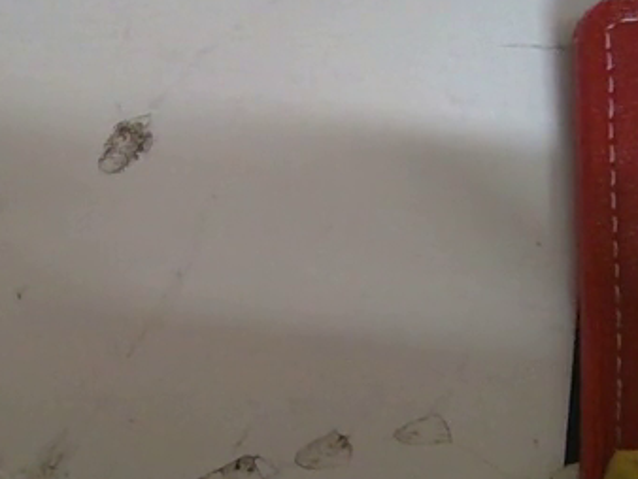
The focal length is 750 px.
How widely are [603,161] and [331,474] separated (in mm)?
52

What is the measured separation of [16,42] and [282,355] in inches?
2.07

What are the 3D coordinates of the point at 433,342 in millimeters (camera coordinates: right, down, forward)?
(14, 13, 100)

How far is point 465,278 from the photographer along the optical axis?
10.0 centimetres

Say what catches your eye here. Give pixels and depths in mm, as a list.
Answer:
- desk [187, 40]: 94 mm
- red card holder [631, 229]: 99 mm

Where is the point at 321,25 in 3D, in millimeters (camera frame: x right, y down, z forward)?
(0, -28, 97)

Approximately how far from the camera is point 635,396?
9.9 cm

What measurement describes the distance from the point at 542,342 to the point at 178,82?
2.29 inches

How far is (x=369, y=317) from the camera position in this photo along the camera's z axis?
3.87 inches

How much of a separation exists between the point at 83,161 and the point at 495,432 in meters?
0.064

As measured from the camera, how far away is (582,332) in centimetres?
10.1

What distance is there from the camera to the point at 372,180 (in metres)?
0.098

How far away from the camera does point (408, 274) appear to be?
0.325 feet

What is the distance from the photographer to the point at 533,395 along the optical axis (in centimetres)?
10.2

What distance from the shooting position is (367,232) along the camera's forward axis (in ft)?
0.322
